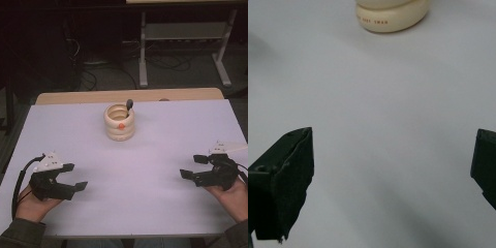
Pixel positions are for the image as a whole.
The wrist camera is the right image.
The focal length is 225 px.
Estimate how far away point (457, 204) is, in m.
0.152
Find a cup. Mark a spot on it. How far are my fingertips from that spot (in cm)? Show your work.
Where the fingertips would meet: pixel (388, 137), depth ≈ 11.2 cm
Cup: pixel (391, 16), depth ≈ 27.5 cm
Ahead = object depth - fingertip depth = 27.5 - 11.2 = 16.3 cm
Right of the fingertips ≈ 1.8 cm
Down from the fingertips ≈ -13.9 cm
Straight-line distance = sqrt(ahead^2 + right^2 + down^2) = sqrt(16.3^2 + 1.8^2 + (-13.9)^2) = 21.5 cm
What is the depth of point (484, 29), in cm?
26.4
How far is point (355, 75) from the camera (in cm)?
26.1
